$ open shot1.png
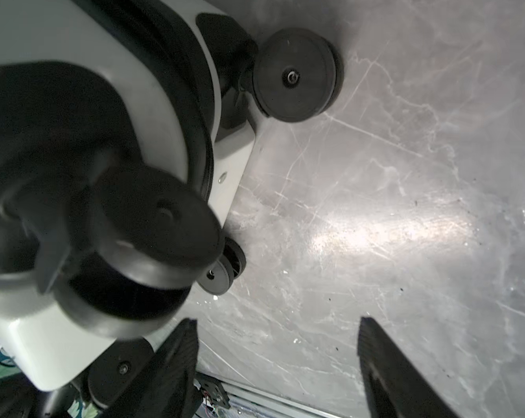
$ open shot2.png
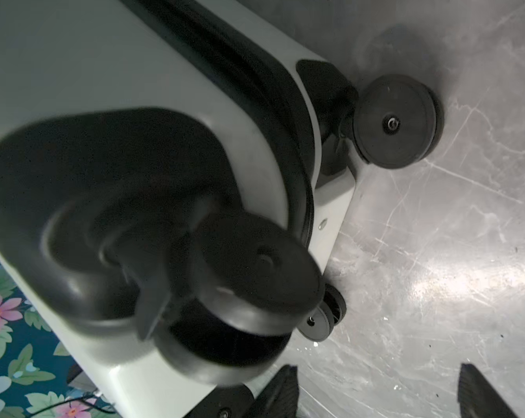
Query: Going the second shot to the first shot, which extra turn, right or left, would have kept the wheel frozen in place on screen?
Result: left
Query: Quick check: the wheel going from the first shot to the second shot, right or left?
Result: right
